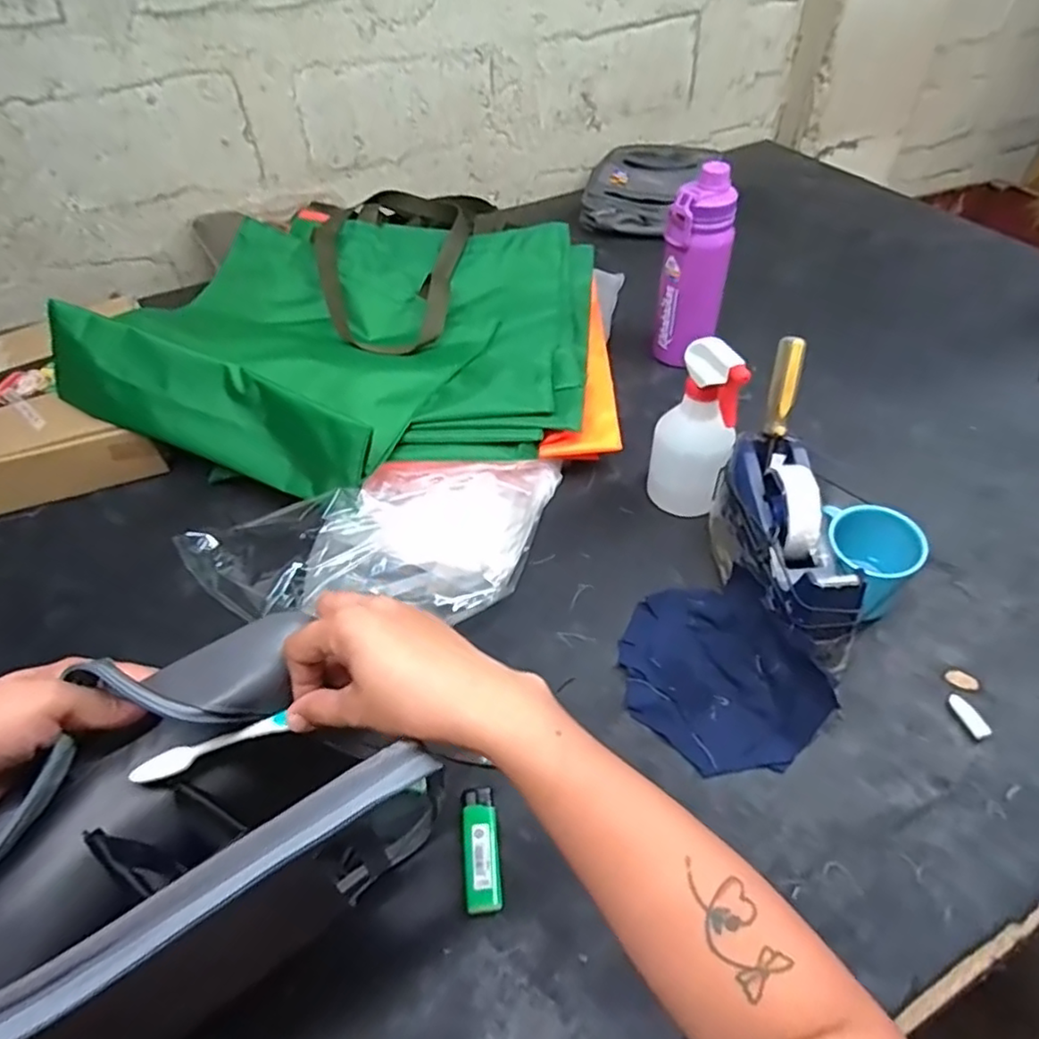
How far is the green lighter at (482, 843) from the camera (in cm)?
46.3
